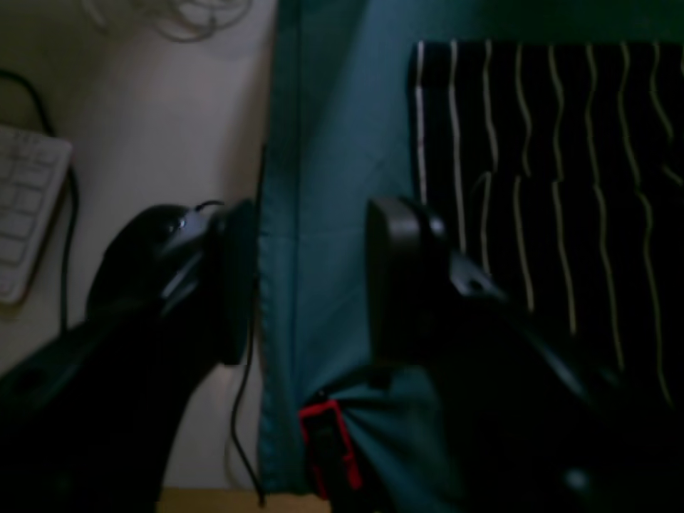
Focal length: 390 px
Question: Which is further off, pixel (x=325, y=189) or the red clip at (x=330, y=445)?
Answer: Pixel (x=325, y=189).

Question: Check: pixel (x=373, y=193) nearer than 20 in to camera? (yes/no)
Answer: Yes.

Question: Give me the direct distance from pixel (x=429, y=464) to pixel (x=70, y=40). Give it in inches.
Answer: 17.2 in.

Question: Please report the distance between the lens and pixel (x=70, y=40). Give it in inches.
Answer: 12.6 in.

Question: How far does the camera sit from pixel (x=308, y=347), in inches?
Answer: 10.3 in.

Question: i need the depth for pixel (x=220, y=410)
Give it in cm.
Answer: 25.2 cm.

